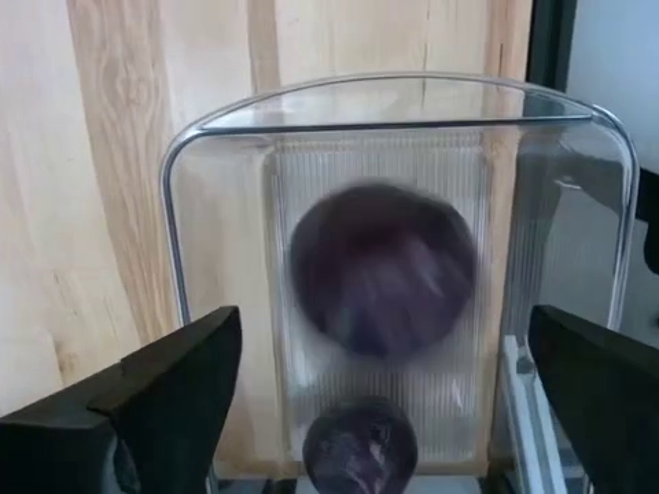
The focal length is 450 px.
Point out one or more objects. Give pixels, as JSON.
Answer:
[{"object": "clear basket", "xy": [397, 124]}]

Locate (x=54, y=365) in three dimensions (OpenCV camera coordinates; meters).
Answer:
(-0.171, 0.074, 0.279)

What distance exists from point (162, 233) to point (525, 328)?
0.22 meters

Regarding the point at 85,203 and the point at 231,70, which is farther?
the point at 85,203

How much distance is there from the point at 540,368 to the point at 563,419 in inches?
0.48

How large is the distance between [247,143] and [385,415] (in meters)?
0.17

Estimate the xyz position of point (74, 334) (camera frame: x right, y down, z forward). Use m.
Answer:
(-0.154, 0.053, 0.273)

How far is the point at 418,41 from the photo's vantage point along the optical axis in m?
0.22

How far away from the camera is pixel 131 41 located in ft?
0.75

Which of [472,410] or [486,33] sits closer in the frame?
[486,33]

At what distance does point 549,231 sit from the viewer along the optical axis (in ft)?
0.80

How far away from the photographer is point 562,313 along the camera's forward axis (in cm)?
9.7

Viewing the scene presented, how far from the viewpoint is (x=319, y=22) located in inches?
8.75

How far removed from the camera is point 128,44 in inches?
8.99

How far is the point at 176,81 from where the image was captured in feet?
0.76

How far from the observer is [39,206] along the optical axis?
25.3cm

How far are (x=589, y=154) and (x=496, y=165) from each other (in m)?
0.05
